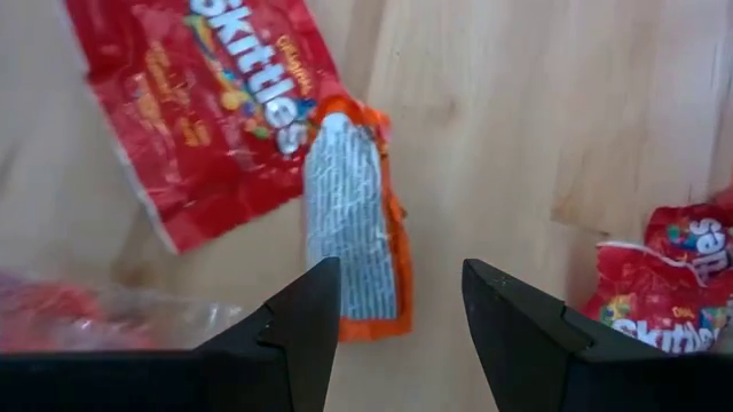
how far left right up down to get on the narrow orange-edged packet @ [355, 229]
Left by 0.6 inches, then up by 0.4 inches.

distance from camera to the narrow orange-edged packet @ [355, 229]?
4.5 inches.

